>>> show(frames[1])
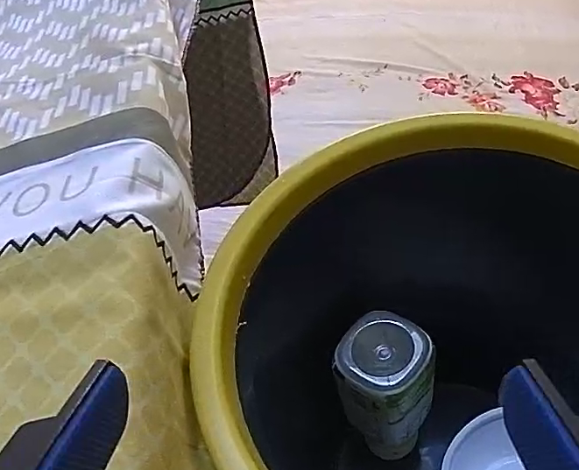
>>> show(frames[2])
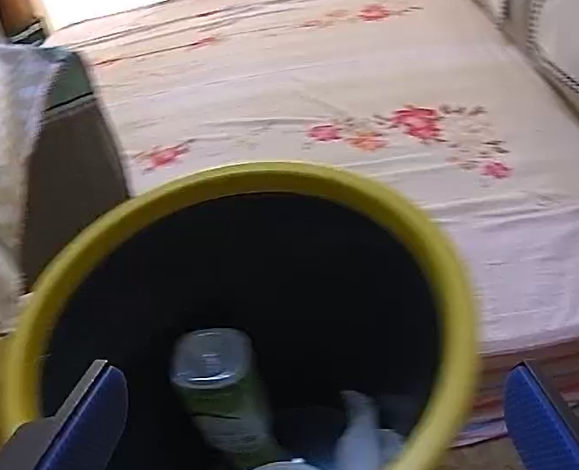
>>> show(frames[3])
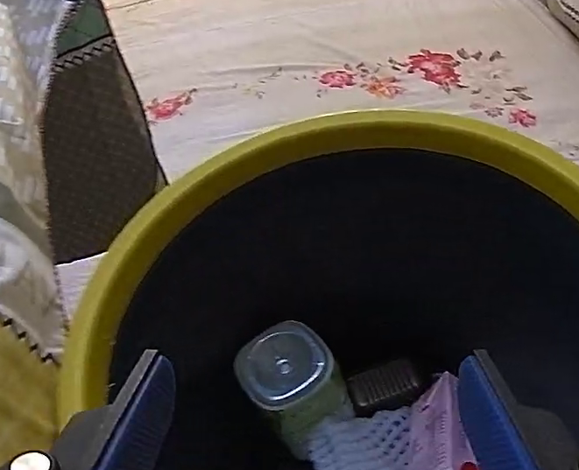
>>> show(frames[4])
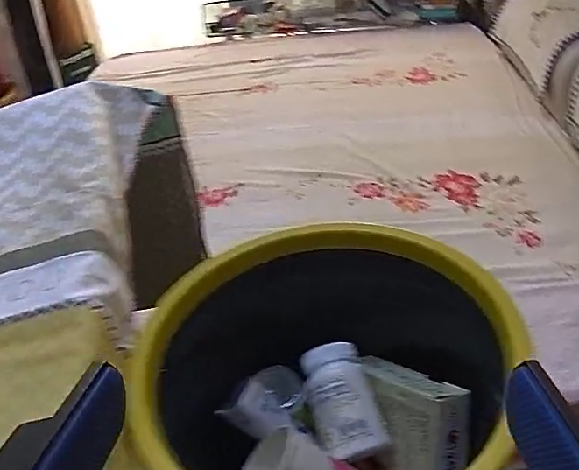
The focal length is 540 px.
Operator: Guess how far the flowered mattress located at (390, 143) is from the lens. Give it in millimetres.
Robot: Somewhere near 1438 mm.
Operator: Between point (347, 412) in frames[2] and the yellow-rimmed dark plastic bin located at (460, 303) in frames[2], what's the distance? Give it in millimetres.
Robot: Around 224 mm, point to point.
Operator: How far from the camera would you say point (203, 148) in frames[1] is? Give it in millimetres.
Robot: Estimated at 549 mm.
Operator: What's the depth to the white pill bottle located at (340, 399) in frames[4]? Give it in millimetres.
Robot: Depth: 365 mm.
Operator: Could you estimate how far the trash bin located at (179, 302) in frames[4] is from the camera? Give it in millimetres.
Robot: That's 347 mm.
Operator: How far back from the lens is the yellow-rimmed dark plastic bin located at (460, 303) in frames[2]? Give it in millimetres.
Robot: The depth is 226 mm.
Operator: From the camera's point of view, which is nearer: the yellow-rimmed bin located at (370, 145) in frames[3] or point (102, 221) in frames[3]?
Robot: It looks like the yellow-rimmed bin located at (370, 145) in frames[3] is nearer.
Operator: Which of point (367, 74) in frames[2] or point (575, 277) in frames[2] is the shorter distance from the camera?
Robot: Pretty sure it's point (575, 277) in frames[2].
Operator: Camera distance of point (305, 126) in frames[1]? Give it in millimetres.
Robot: I'd estimate 1052 mm.
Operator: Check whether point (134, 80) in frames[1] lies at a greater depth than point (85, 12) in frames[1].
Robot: no
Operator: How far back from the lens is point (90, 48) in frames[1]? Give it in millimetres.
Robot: Estimated at 282 mm.
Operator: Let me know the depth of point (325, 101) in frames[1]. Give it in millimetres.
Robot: 1102 mm.
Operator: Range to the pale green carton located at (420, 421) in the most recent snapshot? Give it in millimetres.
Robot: 335 mm or so.
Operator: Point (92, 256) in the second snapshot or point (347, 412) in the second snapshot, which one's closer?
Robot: Point (92, 256) in the second snapshot is closer to the camera.
